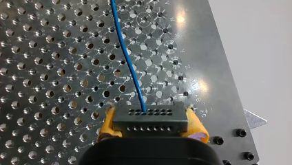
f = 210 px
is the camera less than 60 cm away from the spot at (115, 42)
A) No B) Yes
B)
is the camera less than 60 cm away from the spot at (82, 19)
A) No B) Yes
B)
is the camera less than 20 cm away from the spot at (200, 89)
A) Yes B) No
B)
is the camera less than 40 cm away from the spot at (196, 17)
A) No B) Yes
B)
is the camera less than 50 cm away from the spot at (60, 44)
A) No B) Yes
B)
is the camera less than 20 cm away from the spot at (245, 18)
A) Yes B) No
B)
